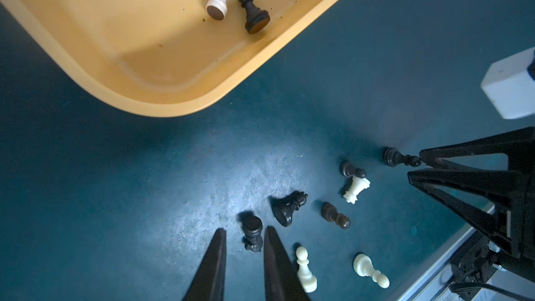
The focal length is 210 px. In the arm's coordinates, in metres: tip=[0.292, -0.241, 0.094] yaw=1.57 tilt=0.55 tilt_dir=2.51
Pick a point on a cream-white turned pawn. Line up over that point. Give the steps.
Cream-white turned pawn: at (217, 2)
Where the gripper would land: (210, 188)
Gap right in the picture ≈ 0.003 m
Gap up in the picture ≈ 0.135 m
Picture right, in the arm's axes = (cos(yaw), sin(yaw)) = (cos(1.57), sin(1.57)) = (0.001, 1.000)
Picture up, in the arm's axes = (-sin(yaw), cos(yaw)) = (-1.000, 0.001)
Move = gap right × picture right + gap up × picture up = 0.003 × (0.001, 1.000) + 0.135 × (-1.000, 0.001) = (-0.135, 0.003) m
New position = tip + move = (0.292, -0.241) + (-0.135, 0.003) = (0.157, -0.238) m
Length of the move = √((-0.135)² + 0.003²) = 0.135 m
Lined up before the move (within 0.02 m)? 0.135 ≥ 0.02, so no
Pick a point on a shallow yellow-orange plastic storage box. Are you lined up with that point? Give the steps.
Shallow yellow-orange plastic storage box: at (108, 6)
Where the gripper would land: (210, 188)
Gap right in the picture ≈ -0.069 m
Gap up in the picture ≈ 0.127 m
Picture right, in the arm's axes = (cos(yaw), sin(yaw)) = (cos(1.57), sin(1.57)) = (0.001, 1.000)
Picture up, in the arm's axes = (-sin(yaw), cos(yaw)) = (-1.000, 0.001)
Move = gap right × picture right + gap up × picture up = -0.069 × (0.001, 1.000) + 0.127 × (-1.000, 0.001) = (-0.127, -0.069) m
New position = tip + move = (0.292, -0.241) + (-0.127, -0.069) = (0.165, -0.310) m
Length of the move = √((-0.127)² + (-0.069)²) = 0.145 m
Lined up (within 0.02 m)? 0.145 ≥ 0.02, so no
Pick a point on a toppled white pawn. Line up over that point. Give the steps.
Toppled white pawn: at (362, 264)
Where the gripper would land: (210, 188)
Gap right in the picture ≈ 0.163 m
Gap up in the picture ≈ -0.094 m
Picture right, in the arm's axes = (cos(yaw), sin(yaw)) = (cos(1.57), sin(1.57)) = (0.001, 1.000)
Picture up, in the arm's axes = (-sin(yaw), cos(yaw)) = (-1.000, 0.001)
Move = gap right × picture right + gap up × picture up = 0.163 × (0.001, 1.000) + (-0.094) × (-1.000, 0.001) = (0.094, 0.163) m
New position = tip + move = (0.292, -0.241) + (0.094, 0.163) = (0.386, -0.078) m
Length of the move = √(0.094² + 0.163²) = 0.188 m
Lined up before the move (within 0.02 m)? 0.188 ≥ 0.02, so no
